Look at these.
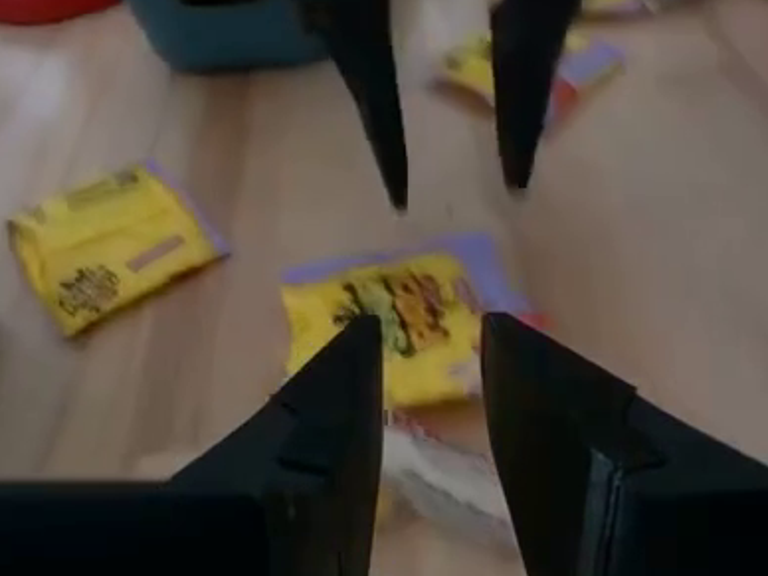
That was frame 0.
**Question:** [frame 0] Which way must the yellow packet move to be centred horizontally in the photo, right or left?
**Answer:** Right.

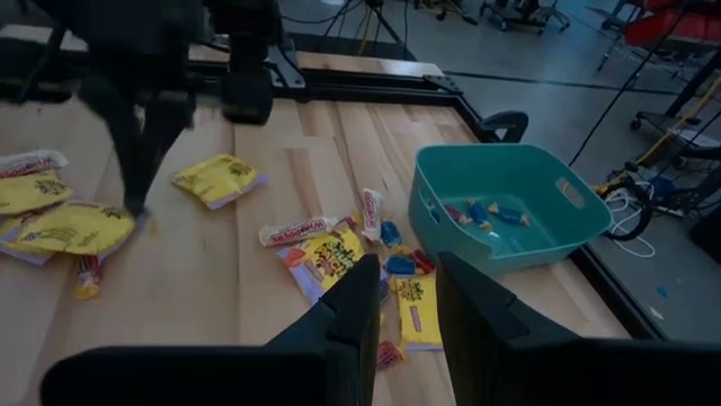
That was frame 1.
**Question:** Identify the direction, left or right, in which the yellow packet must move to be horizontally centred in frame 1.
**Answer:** Right.

